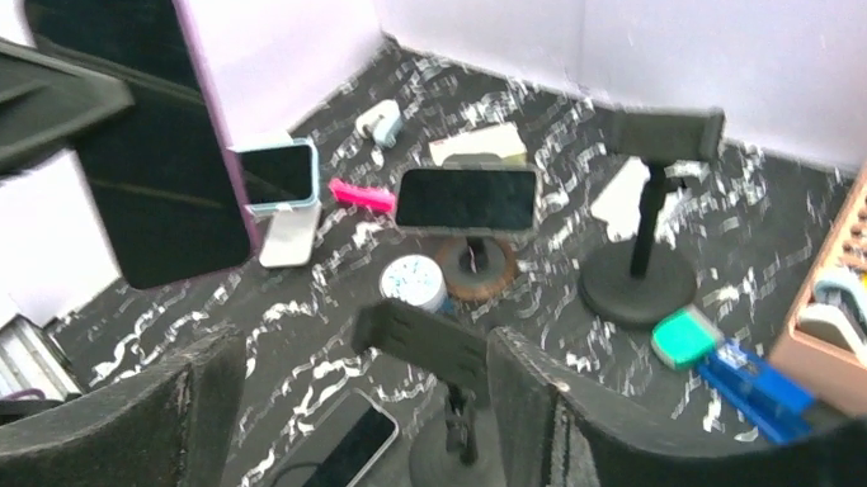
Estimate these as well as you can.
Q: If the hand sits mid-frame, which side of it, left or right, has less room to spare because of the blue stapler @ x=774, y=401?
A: Right
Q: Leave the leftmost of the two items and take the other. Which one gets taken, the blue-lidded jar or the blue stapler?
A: The blue stapler
